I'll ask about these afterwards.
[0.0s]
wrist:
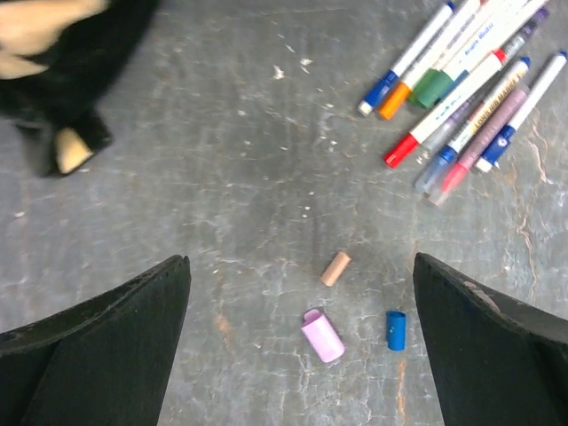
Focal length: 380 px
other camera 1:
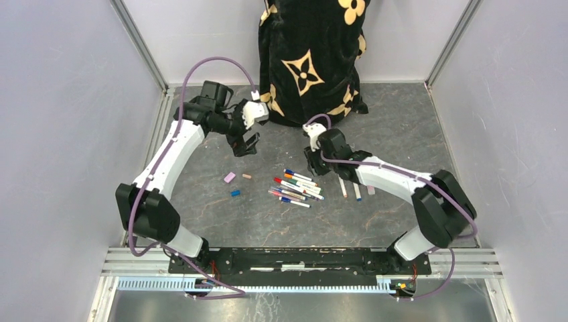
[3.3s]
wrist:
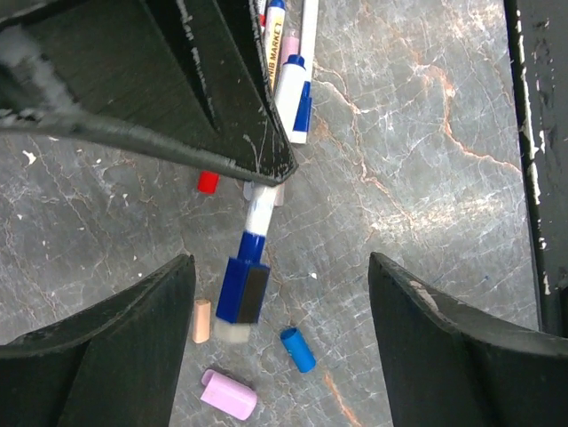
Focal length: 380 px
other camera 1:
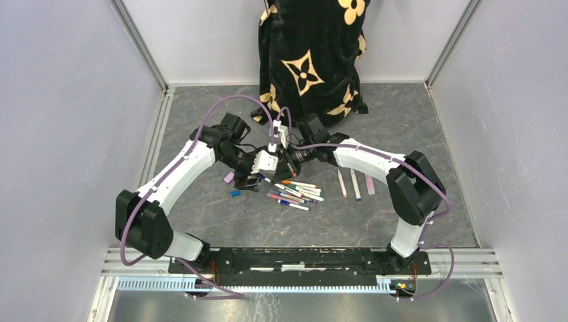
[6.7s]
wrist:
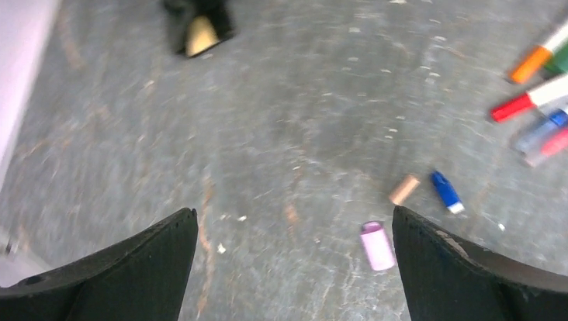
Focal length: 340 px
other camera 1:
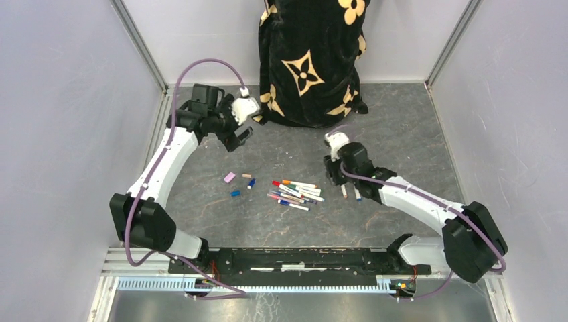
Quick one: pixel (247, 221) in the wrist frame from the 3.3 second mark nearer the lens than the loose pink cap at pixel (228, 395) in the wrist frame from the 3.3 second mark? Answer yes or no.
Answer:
yes
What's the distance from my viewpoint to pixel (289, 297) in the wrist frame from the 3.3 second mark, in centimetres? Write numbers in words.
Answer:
twenty-nine centimetres
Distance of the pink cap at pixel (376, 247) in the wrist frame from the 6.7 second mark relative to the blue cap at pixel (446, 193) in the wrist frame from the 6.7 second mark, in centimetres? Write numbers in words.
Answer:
eight centimetres
